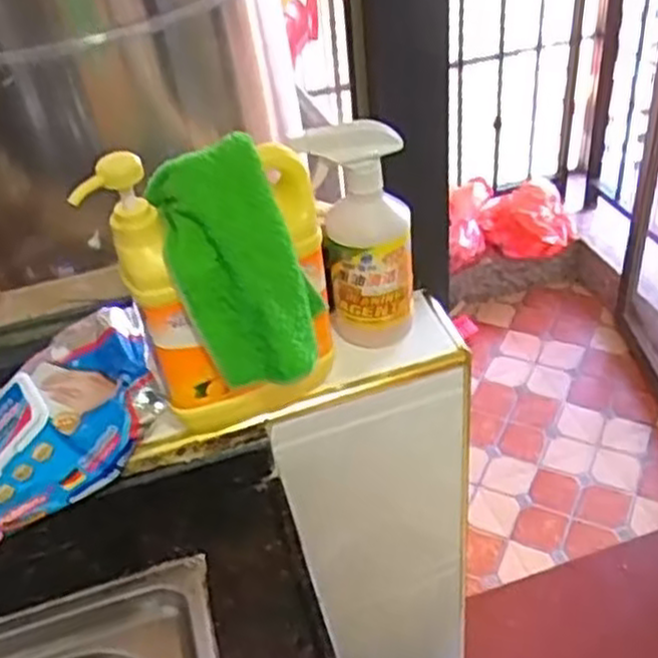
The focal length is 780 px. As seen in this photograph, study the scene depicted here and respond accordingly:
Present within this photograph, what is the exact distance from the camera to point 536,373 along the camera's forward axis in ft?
6.700

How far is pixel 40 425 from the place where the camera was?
2.062 feet

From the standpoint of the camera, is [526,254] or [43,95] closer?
[43,95]

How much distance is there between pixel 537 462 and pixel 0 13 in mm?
1420

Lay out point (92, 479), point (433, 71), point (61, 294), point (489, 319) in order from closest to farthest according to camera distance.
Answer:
point (92, 479)
point (433, 71)
point (61, 294)
point (489, 319)

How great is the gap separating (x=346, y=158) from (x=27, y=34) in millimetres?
408

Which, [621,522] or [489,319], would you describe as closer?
[621,522]

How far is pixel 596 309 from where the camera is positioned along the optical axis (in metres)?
2.300

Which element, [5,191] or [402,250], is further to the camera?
[5,191]

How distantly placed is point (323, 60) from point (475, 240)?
2.373 feet

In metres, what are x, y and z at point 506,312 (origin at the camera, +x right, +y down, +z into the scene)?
(0.506, -0.047, 2.209)

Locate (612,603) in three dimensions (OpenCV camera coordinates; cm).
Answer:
(54.9, 53.1, 149.1)

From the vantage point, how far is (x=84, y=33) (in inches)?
33.55

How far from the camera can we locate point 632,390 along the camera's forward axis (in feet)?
6.496

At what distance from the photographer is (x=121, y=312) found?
688 mm

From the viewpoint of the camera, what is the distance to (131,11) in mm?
864

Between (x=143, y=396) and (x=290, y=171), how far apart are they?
0.214 m

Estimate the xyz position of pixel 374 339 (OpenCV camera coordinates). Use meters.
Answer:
(0.044, 0.010, 0.745)

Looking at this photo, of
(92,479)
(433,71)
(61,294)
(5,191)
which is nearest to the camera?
(92,479)

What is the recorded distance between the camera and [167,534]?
2.196 ft

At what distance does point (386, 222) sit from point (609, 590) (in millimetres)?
1133

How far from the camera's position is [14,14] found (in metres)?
0.819

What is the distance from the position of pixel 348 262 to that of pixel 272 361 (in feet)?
0.460
